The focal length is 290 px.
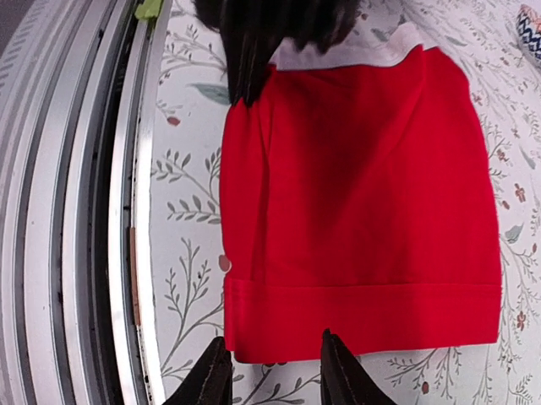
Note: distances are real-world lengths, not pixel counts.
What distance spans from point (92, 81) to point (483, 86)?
1.119ft

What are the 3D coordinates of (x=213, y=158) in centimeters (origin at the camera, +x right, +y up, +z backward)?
(-3.2, 2.3, -15.5)

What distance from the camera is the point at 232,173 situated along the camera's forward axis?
0.476ft

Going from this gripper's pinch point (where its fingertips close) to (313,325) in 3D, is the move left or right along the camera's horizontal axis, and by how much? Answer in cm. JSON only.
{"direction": "right", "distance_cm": 1.8}

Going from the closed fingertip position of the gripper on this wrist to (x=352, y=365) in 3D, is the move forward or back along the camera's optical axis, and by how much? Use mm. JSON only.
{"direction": "back", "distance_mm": 24}

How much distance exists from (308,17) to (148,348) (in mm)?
173

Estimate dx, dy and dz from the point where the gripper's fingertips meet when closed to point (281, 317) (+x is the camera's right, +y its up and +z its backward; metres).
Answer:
(0.003, -0.002, -0.032)

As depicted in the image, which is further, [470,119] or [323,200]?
[470,119]

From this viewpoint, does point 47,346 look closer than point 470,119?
Yes

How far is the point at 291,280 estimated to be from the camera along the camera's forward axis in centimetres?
13.1

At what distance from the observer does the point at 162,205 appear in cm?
14.3

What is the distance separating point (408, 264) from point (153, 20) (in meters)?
0.28

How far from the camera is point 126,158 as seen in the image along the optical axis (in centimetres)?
17.4

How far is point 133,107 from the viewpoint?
182 mm

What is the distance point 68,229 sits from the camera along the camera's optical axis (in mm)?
131

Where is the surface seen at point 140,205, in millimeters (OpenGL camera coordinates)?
(-69, -3, -142)

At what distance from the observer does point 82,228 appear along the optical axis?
136mm

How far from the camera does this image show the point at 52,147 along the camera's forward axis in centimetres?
14.4

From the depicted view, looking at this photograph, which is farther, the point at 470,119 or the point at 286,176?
the point at 470,119

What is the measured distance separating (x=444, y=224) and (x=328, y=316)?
0.09m

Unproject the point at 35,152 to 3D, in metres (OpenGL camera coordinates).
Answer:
(-0.152, 0.031, -0.141)

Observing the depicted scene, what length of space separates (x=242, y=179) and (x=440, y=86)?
17.2 centimetres

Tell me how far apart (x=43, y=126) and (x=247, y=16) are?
0.15m

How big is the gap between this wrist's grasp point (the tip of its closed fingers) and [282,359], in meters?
0.04

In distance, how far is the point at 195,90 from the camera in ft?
0.55
